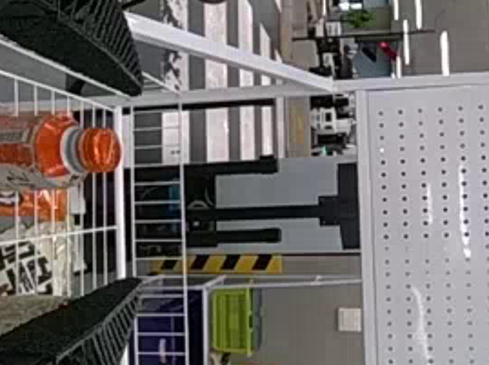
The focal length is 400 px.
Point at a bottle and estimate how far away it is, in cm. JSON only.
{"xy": [31, 153], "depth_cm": 29.6}
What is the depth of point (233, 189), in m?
2.351
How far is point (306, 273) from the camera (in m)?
2.192
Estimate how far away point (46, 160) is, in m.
0.300
